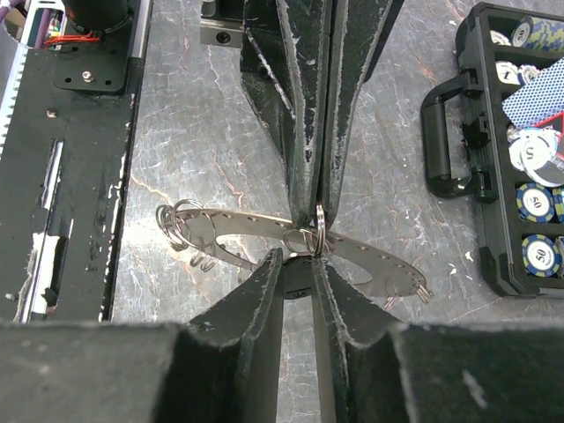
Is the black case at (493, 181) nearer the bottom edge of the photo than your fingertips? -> No.
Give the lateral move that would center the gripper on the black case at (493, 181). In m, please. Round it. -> Roughly 0.19 m right.
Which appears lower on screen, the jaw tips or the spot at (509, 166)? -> In the camera image, the jaw tips appear lower than the spot at (509, 166).
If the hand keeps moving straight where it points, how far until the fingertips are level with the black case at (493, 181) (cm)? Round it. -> Around 18 cm to go.
